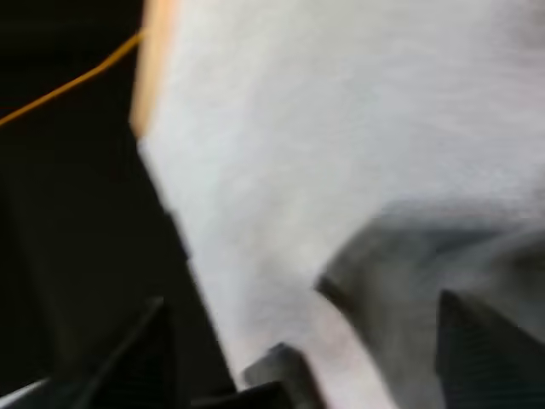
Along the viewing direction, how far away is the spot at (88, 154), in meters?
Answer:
0.963 m
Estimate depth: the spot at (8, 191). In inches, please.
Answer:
35.6 in
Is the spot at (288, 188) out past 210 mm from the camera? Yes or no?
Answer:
yes
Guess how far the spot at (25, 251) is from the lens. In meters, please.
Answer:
0.899 m
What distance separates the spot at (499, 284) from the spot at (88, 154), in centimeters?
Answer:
86.4 cm
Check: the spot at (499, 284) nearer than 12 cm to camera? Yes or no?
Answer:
no
